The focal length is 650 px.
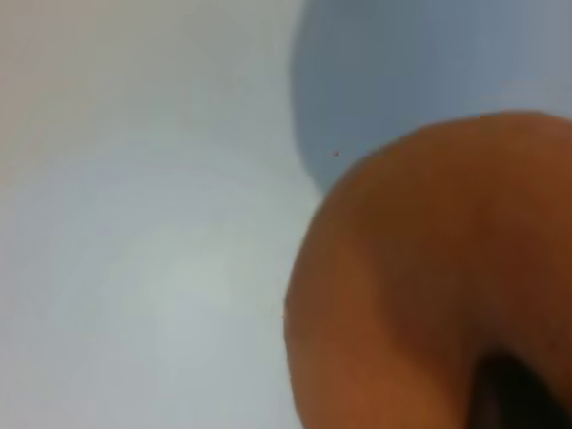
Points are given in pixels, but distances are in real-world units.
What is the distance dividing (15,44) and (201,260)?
67 millimetres

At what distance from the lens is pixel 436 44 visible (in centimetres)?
16.1

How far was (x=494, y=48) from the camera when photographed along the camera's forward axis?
161mm

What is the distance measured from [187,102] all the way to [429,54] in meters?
0.061

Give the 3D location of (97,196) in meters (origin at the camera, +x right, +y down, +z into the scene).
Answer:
(-0.047, -0.005, 0.159)

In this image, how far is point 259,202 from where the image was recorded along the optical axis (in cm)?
16.2

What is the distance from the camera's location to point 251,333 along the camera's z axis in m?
0.174

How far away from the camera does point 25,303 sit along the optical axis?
16.7 cm

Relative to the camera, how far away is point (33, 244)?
16.2cm

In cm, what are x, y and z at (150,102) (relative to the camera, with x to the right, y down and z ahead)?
(-3.2, -2.6, 15.1)

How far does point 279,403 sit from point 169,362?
0.108ft

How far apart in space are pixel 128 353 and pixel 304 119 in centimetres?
7.8

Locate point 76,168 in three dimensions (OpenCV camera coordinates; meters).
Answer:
(-0.051, -0.011, 0.156)

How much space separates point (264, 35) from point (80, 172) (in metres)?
0.055

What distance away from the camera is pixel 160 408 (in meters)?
0.180

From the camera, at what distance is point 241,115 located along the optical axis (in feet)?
0.504

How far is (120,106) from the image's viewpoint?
0.496 feet
